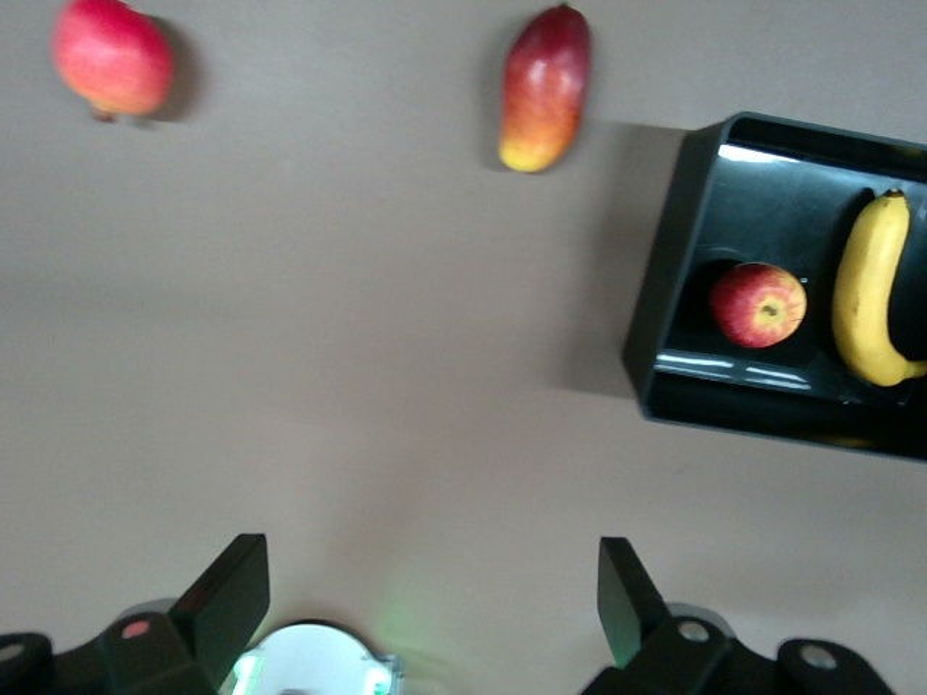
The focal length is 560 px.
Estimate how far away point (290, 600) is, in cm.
66.2
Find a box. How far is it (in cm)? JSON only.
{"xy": [668, 296], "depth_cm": 44.7}
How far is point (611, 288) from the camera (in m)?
0.53
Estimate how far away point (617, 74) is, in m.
0.47
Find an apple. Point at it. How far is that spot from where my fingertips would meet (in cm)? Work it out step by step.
Where the fingertips would meet: at (432, 565), depth ≈ 16.4 cm
Apple: at (758, 306), depth ≈ 46.8 cm
Ahead = object depth − fingertip depth = 46.8 − 16.4 = 30.4 cm
Right of the fingertips ≈ 25.4 cm
Down from the fingertips ≈ -10.2 cm
Straight-line distance = √(ahead² + right² + down²) = √(30.4² + 25.4² + (-10.2)²) = 40.9 cm
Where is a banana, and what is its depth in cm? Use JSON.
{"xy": [868, 290], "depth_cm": 49.3}
